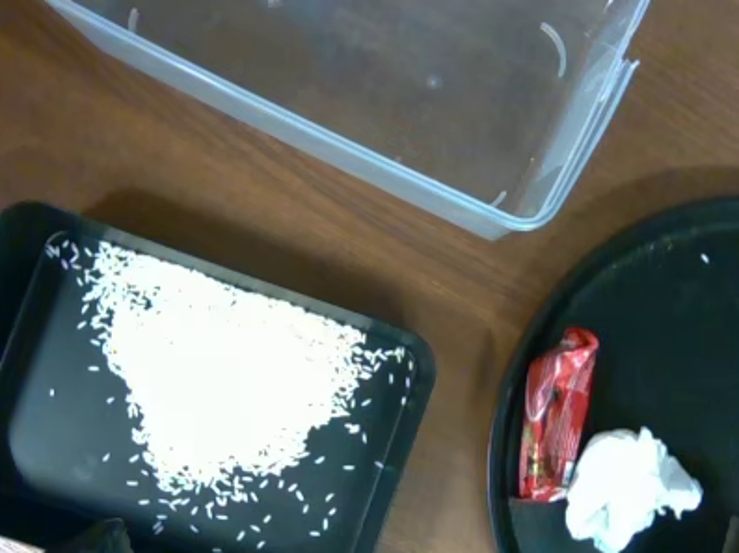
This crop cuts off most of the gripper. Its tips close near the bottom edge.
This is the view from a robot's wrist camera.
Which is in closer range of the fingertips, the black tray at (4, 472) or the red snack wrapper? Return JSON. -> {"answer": "red snack wrapper"}
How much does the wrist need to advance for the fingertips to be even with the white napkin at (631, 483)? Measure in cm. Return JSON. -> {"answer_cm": 22.4}
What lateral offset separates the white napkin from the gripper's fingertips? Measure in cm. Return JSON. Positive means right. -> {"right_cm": 12.2}
